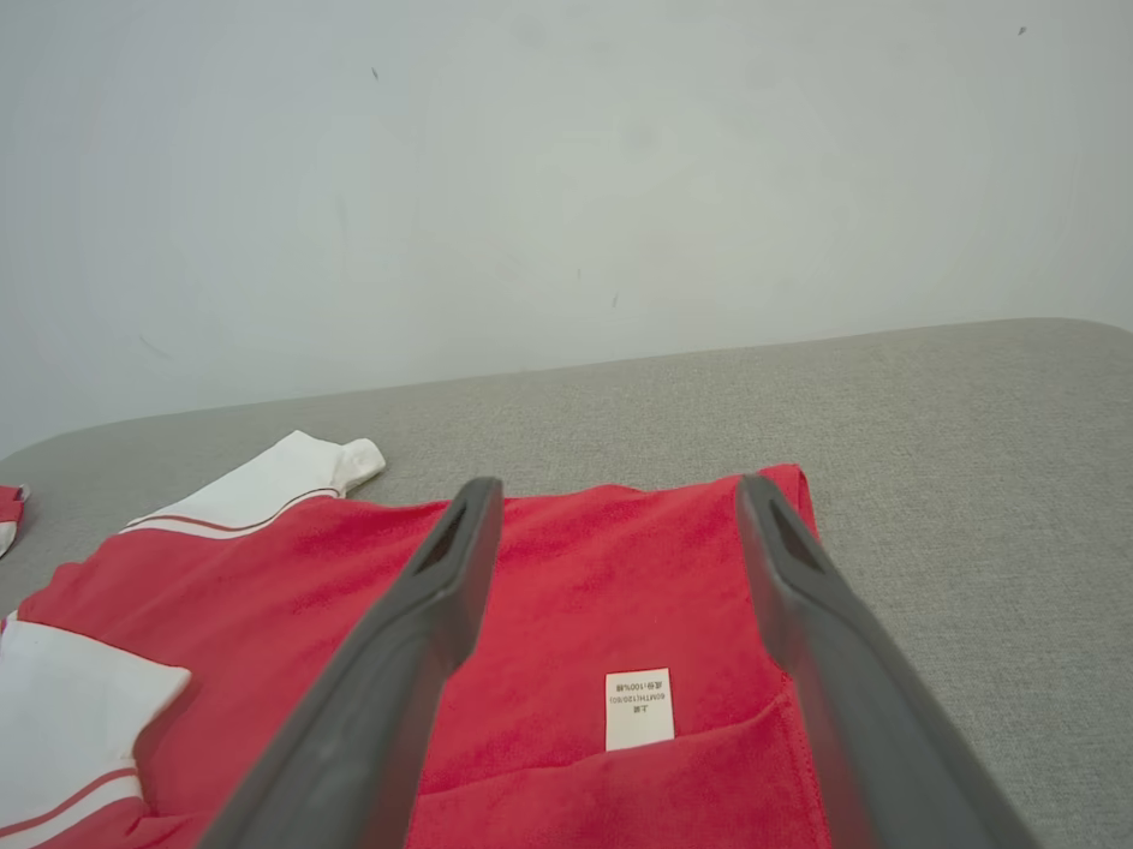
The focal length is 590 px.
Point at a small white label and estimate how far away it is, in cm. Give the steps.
Location: (636, 688)
Opposite edges: (607, 712), (672, 706)
Span in the image = √((672 - 607)² + (712 - 706)²) = 65 px
Physical span ≈ 2.5 cm
Distance = focal length · physical span / span in the image = 590 · 2.5 / 65 = 22.7 cm
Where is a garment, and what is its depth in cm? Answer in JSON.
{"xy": [225, 592], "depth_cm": 29.7}
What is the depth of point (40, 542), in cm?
37.6
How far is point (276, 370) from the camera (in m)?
0.70
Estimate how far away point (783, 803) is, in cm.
18.5
